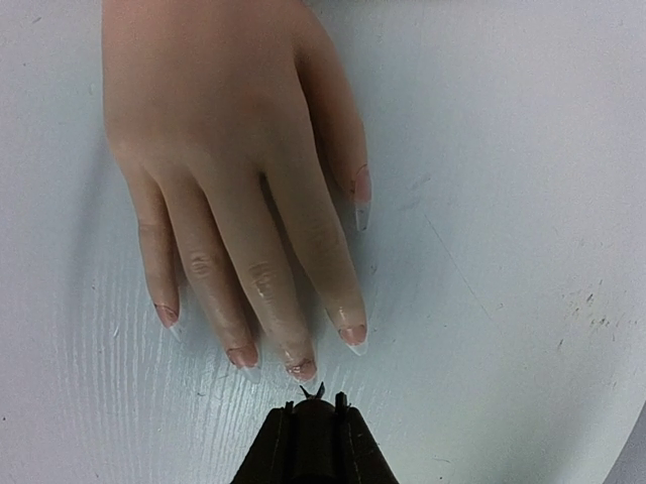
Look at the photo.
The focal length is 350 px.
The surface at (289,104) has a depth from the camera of 10 centimetres.
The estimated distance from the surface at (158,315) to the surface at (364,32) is 14 centimetres.
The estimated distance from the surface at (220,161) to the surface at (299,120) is 3 centimetres.
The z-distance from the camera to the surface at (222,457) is 14 centimetres.
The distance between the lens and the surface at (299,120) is 10 centimetres.
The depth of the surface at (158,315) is 12 centimetres.
